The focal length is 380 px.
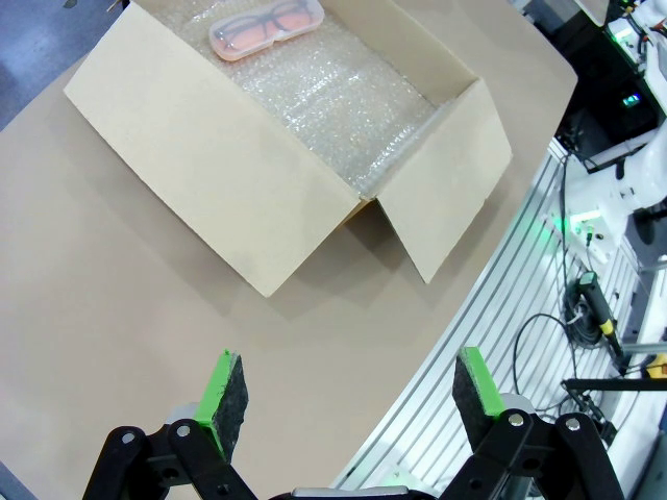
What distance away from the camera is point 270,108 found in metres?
0.431

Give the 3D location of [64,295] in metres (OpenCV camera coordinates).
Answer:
(-0.289, 0.043, 0.333)

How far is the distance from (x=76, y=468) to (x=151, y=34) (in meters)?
0.473

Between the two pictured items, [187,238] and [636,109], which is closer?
[187,238]

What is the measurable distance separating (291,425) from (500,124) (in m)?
0.453

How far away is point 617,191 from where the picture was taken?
624 mm

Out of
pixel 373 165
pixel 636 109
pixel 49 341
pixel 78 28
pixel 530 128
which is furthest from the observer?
pixel 636 109

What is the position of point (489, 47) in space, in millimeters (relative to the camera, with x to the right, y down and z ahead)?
(293, -391, 591)

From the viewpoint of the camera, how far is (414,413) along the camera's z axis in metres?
0.578

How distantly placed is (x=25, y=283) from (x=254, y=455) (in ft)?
1.048

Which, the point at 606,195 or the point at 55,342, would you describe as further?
the point at 606,195

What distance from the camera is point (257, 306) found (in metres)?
0.395

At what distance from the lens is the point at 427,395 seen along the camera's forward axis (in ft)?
1.938

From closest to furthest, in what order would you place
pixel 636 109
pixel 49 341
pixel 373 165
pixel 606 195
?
pixel 49 341 < pixel 373 165 < pixel 606 195 < pixel 636 109

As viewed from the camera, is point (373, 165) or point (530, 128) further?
point (530, 128)

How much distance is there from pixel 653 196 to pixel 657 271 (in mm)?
530

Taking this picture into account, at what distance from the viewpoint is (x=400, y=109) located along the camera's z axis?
1.593 ft

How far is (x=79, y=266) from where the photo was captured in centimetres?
34.4

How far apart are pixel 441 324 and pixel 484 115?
268 millimetres

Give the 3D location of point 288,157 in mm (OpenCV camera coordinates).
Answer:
(-41, -89, 336)

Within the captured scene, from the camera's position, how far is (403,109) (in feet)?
1.597

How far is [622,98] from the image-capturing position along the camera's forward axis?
81.25 inches

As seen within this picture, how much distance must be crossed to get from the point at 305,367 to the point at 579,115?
2.412 m
